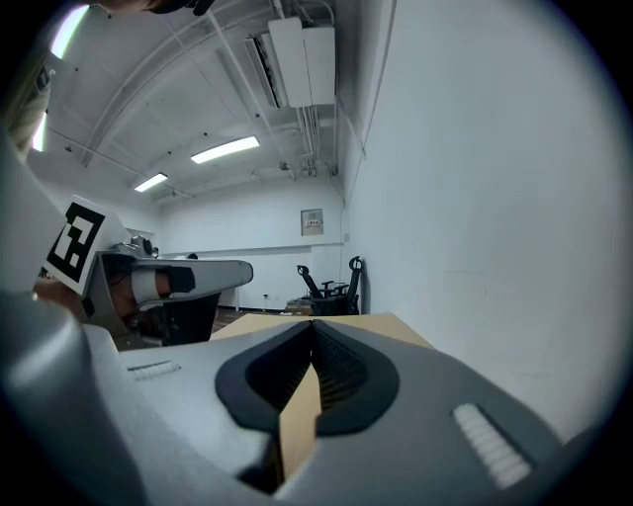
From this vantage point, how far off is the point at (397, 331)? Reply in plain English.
The point at (397, 331) sits about 597 millimetres away.

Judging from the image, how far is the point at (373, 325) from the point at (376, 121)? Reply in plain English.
It comes to 1272 millimetres.

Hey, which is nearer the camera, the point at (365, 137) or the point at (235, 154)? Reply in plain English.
The point at (365, 137) is in front.

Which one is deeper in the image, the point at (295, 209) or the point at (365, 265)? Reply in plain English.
The point at (295, 209), by depth.

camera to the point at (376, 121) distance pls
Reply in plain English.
That's 794 millimetres.

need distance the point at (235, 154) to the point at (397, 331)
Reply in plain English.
They're about 3370 millimetres apart.

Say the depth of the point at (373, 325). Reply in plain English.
Its depth is about 699 millimetres.

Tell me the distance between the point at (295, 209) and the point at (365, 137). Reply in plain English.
Estimated: 2059 millimetres.

